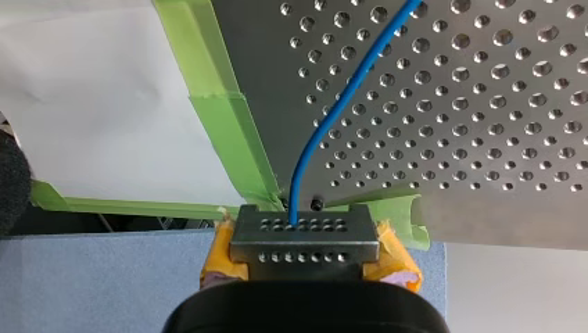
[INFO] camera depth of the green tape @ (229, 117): 12.2 in
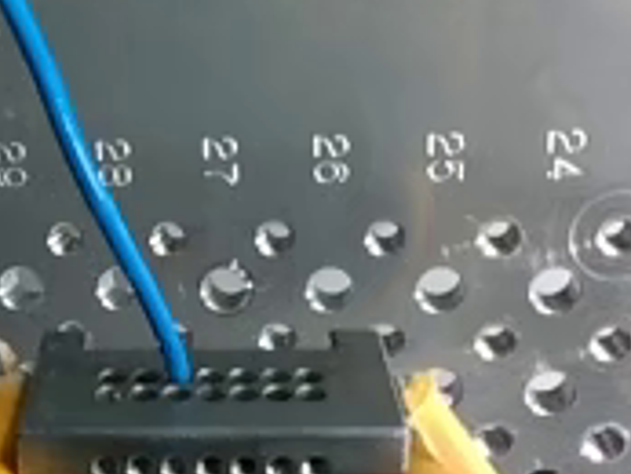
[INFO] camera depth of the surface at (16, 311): 8.3 in
